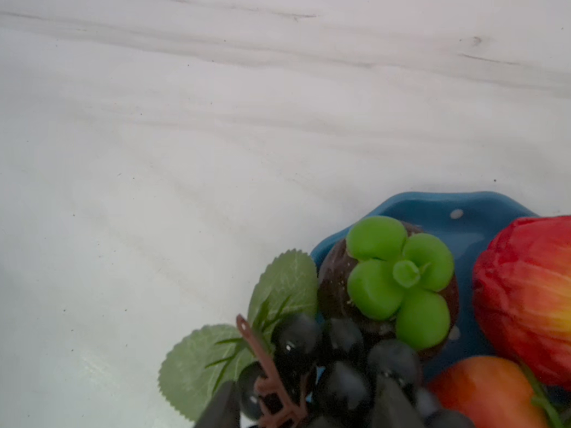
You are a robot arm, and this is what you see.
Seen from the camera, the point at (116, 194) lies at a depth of 9 inches.
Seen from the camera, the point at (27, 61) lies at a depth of 10 inches.
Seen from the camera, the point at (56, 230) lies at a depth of 9 inches.
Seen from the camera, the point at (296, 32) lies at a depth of 10 inches.
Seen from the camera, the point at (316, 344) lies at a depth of 5 inches.
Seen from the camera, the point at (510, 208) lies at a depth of 7 inches.
